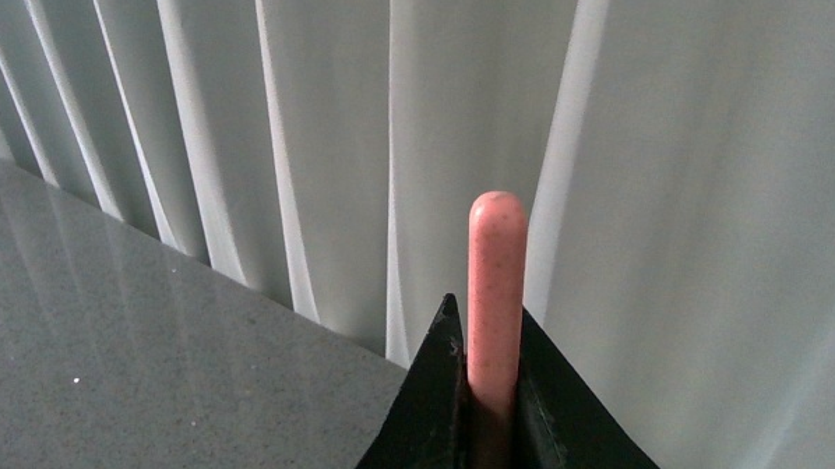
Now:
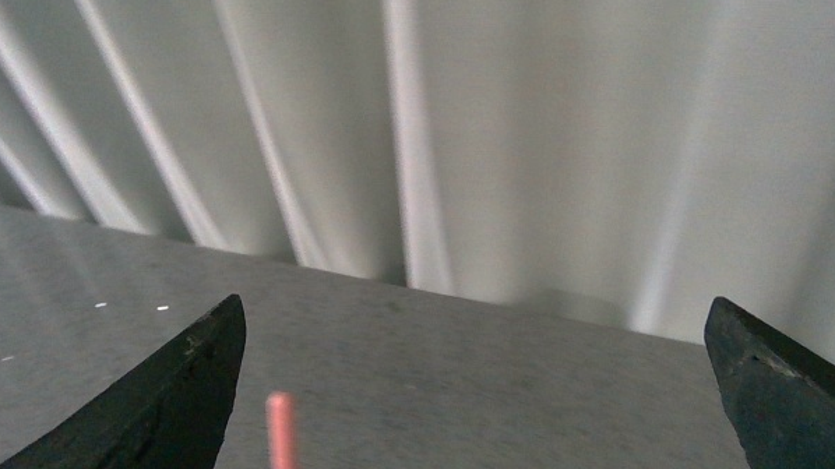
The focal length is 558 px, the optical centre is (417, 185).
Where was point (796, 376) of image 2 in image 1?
on the gripper
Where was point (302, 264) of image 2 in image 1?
[387, 357]
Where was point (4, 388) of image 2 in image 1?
[105, 407]
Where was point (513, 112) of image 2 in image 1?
[635, 284]
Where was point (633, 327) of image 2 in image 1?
out of view
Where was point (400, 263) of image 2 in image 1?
hidden
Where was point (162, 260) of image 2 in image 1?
[260, 318]
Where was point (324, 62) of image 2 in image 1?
[466, 192]
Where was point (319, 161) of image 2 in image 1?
[435, 274]
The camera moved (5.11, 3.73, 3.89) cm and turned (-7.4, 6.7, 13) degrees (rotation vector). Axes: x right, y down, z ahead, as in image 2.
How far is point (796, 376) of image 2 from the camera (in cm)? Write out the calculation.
Match in image 1: it moves with the camera, so can't triangulate
Depth: about 7.7 cm
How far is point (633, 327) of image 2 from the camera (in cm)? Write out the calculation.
Match in image 1: out of view, so can't triangulate
Depth: about 46.9 cm
